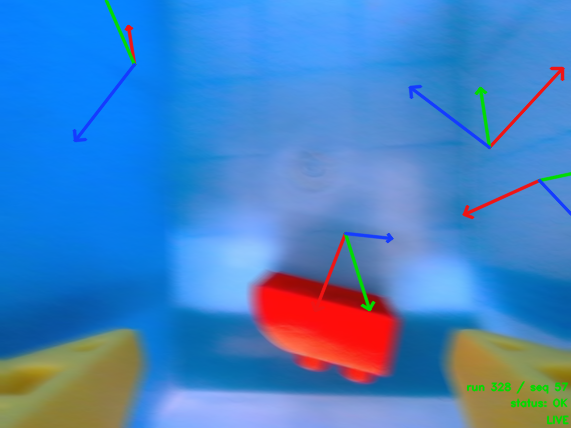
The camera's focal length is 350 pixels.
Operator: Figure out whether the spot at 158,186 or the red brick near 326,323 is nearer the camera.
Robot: The red brick near 326,323 is closest.
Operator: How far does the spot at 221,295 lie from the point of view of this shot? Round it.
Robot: 0.16 m.
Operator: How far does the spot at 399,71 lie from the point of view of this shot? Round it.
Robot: Depth: 0.14 m.
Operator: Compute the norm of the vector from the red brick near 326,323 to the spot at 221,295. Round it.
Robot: Somewhere around 0.05 m.
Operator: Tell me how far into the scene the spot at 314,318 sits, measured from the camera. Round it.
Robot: I'd estimate 0.12 m.
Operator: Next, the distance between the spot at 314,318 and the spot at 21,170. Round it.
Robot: Approximately 0.10 m.
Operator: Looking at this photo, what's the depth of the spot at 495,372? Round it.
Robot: That's 0.07 m.
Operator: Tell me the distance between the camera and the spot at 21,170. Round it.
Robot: Looks like 0.09 m.
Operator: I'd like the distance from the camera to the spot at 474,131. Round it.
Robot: The depth is 0.14 m.
